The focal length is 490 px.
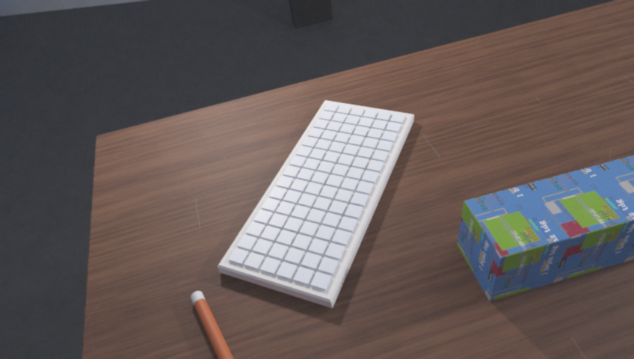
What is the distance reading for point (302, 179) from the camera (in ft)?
1.922

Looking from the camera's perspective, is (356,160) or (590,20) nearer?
(356,160)

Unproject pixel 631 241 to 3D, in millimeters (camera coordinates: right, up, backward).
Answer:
(291, -58, -451)

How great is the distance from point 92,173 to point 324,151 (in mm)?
1700

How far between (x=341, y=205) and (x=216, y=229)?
0.486 ft

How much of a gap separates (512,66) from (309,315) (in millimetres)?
495

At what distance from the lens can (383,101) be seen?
0.702m

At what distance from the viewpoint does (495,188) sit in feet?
1.844

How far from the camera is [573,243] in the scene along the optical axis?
0.426 meters

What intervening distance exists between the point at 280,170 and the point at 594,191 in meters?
0.339

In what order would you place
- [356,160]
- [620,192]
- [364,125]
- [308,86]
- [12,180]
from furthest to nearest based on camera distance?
[12,180], [308,86], [364,125], [356,160], [620,192]

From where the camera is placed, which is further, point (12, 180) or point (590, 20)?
point (12, 180)

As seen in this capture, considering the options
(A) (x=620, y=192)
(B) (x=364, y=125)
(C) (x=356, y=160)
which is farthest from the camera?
(B) (x=364, y=125)

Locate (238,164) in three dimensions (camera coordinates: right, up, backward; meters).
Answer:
(-0.104, 0.019, -0.641)

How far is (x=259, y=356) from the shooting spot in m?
0.450

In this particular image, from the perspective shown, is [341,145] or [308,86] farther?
[308,86]

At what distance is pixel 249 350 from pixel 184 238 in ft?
0.544

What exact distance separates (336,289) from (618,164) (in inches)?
11.80

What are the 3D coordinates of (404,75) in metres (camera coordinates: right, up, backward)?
(0.134, 0.159, -0.743)

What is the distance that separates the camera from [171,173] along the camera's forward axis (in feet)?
2.109

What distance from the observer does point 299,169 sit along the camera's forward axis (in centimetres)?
59.8

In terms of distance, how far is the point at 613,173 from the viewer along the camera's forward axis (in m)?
0.465

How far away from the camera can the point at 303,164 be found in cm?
60.6
